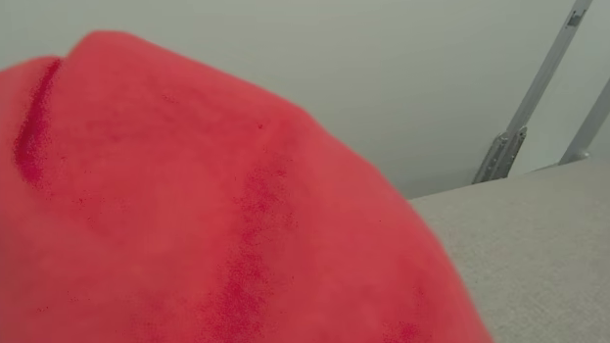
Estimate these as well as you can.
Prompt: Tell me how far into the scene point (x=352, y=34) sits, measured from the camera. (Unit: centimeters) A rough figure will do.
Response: 68 centimeters

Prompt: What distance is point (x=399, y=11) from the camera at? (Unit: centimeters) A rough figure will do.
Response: 70 centimeters

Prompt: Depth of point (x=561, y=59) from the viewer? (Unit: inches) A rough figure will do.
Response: 43 inches

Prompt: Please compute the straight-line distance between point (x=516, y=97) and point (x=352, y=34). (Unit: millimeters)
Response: 559 millimeters

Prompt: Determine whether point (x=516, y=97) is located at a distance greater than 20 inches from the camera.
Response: yes

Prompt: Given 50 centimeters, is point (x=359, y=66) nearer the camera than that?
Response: no

